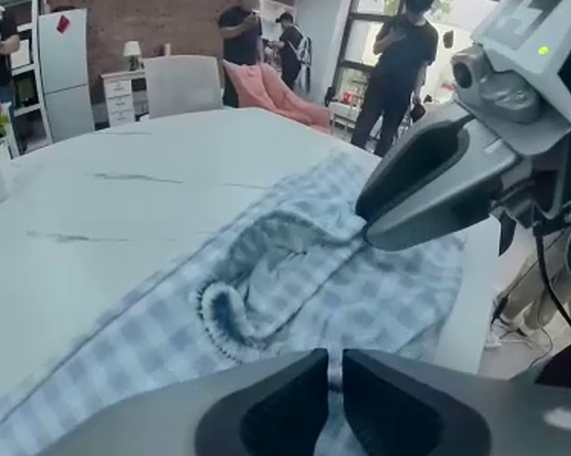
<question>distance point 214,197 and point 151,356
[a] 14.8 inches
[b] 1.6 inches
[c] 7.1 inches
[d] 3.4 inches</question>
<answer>c</answer>
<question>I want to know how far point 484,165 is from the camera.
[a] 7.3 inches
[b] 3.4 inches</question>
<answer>b</answer>
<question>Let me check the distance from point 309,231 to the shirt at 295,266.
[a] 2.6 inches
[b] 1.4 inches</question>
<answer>b</answer>
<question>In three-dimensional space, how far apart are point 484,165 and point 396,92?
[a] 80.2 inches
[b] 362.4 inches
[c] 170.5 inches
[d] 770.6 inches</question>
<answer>a</answer>
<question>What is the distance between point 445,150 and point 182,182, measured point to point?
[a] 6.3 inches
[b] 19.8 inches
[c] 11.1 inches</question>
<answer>c</answer>
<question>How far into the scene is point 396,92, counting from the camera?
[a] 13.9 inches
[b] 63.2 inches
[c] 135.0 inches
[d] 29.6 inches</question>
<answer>b</answer>
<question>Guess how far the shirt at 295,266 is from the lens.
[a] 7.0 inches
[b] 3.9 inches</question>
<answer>a</answer>
